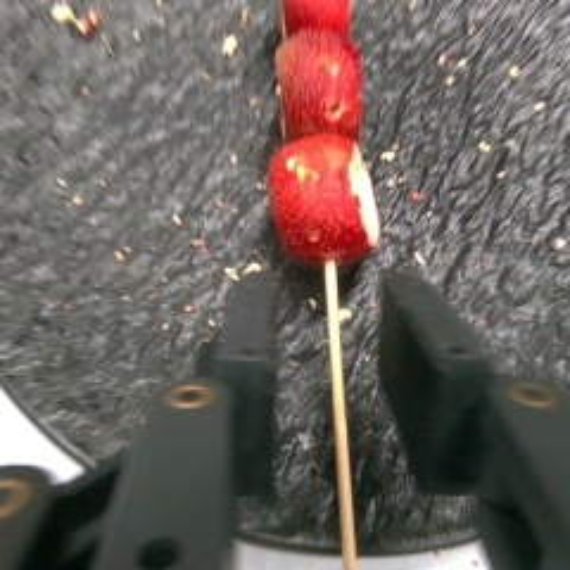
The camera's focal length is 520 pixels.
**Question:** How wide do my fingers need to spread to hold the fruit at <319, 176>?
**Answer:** roughly 0.8 inches

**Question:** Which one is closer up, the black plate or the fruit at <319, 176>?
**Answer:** the fruit

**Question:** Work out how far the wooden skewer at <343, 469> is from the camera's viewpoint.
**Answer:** roughly 4.2 inches

